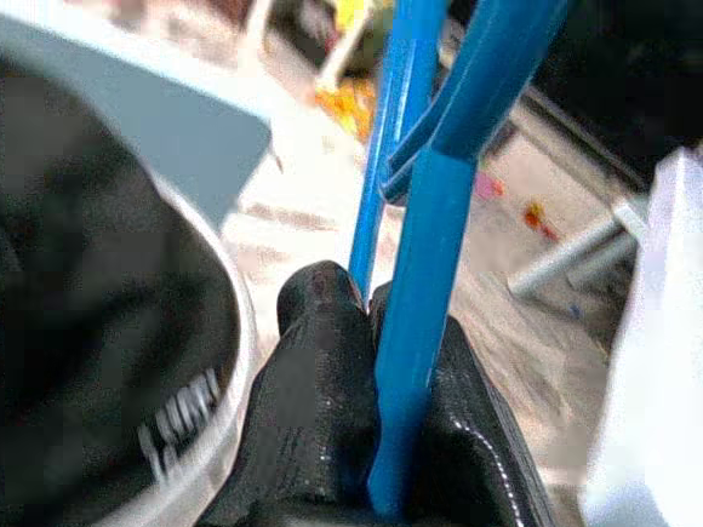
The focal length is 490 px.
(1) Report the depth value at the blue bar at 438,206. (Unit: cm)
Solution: 6.2
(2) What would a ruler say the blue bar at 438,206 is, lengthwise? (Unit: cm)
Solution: 4.6
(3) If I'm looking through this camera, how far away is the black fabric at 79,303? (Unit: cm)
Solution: 22.1
